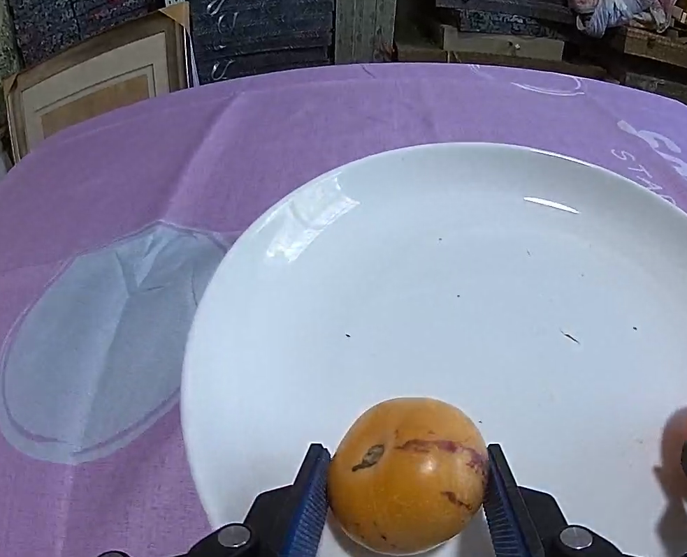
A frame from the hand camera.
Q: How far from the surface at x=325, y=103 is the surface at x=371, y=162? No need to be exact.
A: approx. 20 cm
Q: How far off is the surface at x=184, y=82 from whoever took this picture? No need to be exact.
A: approx. 102 cm
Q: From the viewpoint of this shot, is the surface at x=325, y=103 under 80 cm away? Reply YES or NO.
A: YES
